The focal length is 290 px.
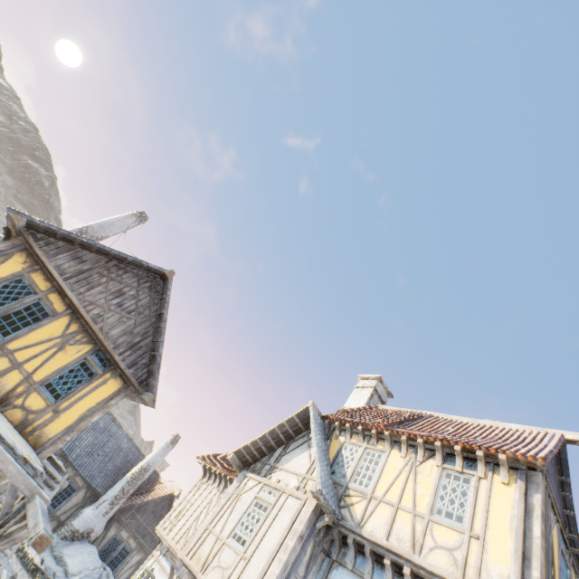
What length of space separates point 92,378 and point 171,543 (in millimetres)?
7559

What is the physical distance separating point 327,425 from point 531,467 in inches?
242

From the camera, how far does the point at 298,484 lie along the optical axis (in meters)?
9.31

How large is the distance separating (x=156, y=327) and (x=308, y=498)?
7499mm

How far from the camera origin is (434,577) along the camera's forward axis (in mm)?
6152

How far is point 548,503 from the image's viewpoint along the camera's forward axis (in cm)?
682

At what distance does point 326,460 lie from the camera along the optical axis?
957 centimetres

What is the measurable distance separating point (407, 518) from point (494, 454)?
274 centimetres

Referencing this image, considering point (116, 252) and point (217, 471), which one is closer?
point (116, 252)

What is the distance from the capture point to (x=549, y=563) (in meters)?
6.01

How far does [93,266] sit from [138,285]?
1.49 meters

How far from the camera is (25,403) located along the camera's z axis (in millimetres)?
8148

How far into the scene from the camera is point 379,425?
9.68m

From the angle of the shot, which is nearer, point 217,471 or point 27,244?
point 27,244

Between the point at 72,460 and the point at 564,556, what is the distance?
21.9 metres

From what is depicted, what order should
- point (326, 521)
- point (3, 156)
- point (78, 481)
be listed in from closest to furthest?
point (326, 521) < point (78, 481) < point (3, 156)

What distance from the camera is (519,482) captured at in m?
6.82

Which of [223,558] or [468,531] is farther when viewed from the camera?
[223,558]

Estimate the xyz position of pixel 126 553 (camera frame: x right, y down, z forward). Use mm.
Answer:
(-9942, 16055, 17625)

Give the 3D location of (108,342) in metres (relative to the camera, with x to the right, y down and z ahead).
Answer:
(-5.94, 1.73, 9.48)

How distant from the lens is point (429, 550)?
6508 mm

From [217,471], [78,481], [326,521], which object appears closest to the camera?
[326,521]

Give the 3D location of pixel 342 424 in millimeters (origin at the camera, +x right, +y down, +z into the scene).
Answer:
(1975, 5048, 10805)
